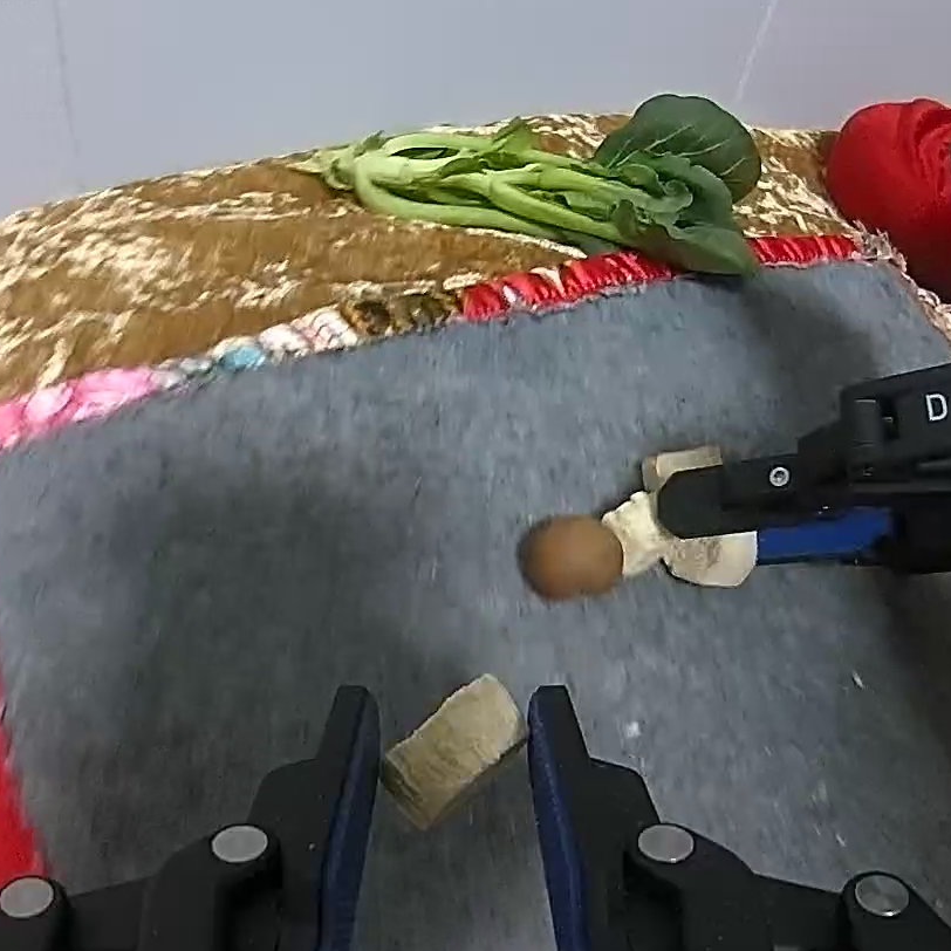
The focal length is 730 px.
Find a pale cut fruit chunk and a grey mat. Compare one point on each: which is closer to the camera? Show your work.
Pale cut fruit chunk: at (453, 759), depth ≈ 11.4 cm
Grey mat: at (251, 525), depth ≈ 18.3 cm
Comparison: 11.4 < 18.3
Closer: pale cut fruit chunk
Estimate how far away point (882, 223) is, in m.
0.347
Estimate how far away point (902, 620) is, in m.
0.215
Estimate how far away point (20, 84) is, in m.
0.206
